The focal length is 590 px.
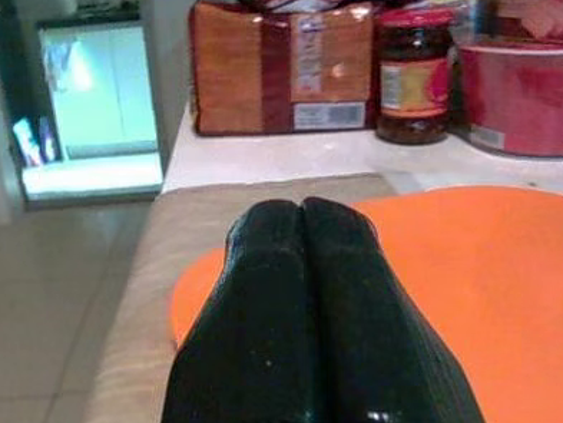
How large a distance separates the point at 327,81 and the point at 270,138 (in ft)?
0.24

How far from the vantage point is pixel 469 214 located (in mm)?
330

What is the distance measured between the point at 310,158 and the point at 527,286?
0.24 metres

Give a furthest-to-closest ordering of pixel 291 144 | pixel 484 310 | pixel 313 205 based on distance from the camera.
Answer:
pixel 291 144
pixel 484 310
pixel 313 205

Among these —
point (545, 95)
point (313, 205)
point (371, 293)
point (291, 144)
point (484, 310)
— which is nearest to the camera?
point (371, 293)

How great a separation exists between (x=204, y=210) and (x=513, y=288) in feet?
0.65

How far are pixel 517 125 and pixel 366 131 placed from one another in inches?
5.58

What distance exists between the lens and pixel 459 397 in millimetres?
66

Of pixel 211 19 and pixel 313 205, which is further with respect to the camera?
pixel 211 19

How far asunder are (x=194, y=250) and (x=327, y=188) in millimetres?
122

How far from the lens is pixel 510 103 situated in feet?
1.45

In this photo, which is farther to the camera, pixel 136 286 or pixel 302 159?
pixel 302 159

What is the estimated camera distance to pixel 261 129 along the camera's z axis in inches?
21.65

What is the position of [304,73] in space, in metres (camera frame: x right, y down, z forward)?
(0.021, -0.125, 0.524)

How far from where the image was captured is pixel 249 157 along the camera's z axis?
0.50 metres

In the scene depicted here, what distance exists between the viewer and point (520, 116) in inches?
17.43

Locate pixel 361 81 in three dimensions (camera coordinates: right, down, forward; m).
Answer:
(0.073, -0.118, 0.528)

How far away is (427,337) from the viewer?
0.07 metres

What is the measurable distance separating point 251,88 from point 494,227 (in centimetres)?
28.3

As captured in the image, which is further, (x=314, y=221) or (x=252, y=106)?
(x=252, y=106)

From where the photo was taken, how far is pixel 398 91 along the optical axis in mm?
489

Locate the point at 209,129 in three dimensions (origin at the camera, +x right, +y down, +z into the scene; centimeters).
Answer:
(-6.8, -7.8, 55.4)

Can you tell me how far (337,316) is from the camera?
0.220ft
